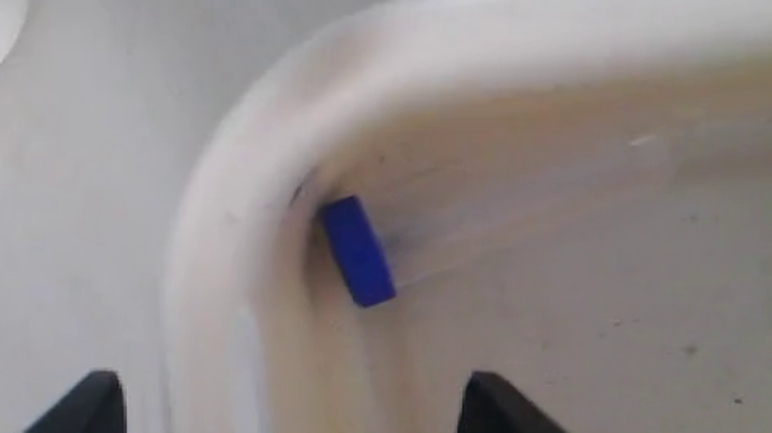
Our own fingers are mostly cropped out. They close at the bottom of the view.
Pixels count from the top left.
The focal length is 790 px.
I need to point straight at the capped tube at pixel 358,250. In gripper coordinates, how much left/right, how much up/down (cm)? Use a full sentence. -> To line the gripper up with the capped tube at pixel 358,250 in its own frame, it should move 2.0 cm right and 2.3 cm down.
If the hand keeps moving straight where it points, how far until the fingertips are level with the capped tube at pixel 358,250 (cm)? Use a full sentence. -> For the fingertips to be even with the capped tube at pixel 358,250, the arm must advance 12.4 cm.
